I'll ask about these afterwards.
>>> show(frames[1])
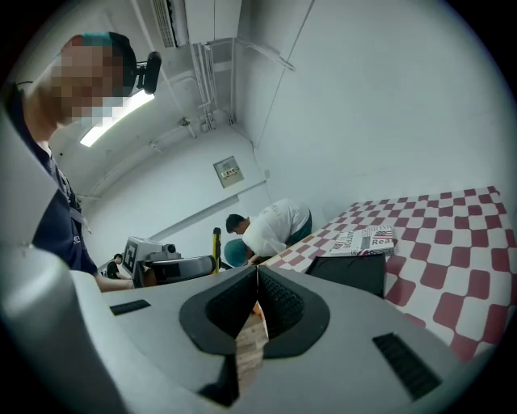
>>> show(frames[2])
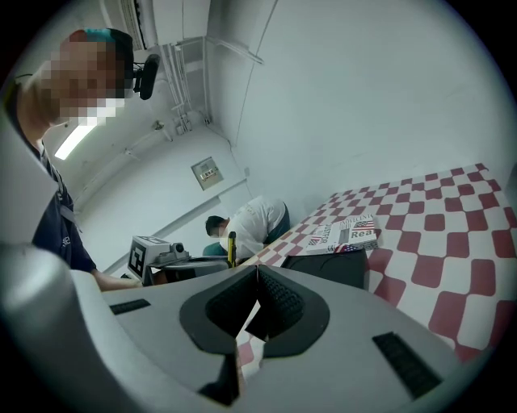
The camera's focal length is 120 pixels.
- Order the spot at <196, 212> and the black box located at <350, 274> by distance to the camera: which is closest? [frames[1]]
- the black box located at <350, 274>
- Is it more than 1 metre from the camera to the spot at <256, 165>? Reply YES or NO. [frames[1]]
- YES
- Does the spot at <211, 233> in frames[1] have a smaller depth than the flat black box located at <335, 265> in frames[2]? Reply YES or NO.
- NO
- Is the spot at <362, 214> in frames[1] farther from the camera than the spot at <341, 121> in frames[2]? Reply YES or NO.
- YES
